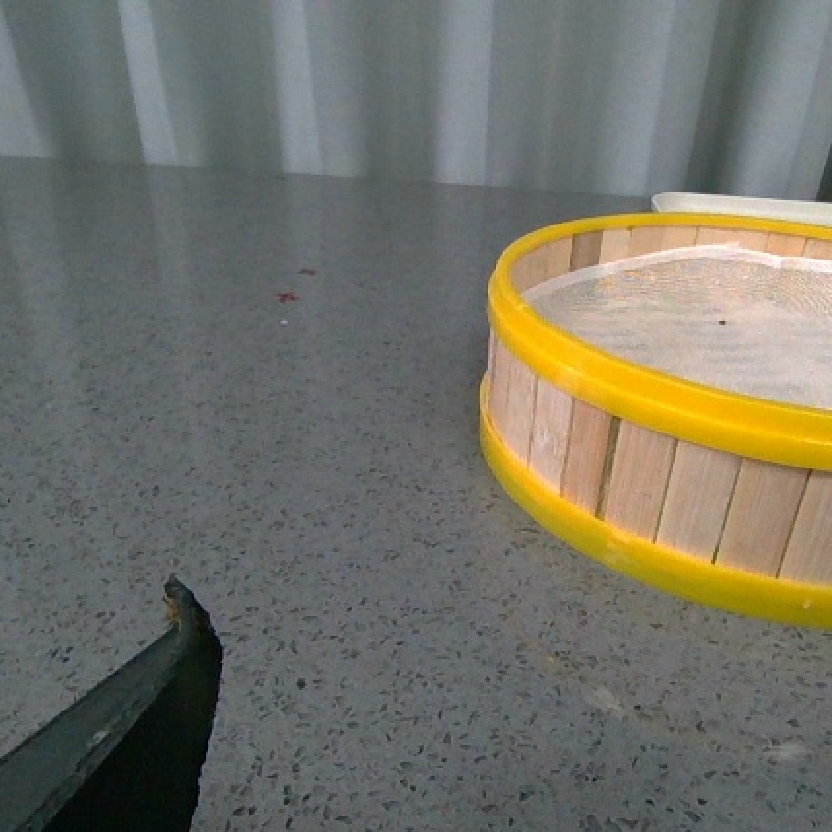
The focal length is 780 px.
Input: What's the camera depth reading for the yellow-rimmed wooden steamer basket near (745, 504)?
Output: Looks like 210 mm.
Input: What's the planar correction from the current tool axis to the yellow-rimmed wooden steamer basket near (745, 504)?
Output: Go 67 mm to the right and 44 mm down.
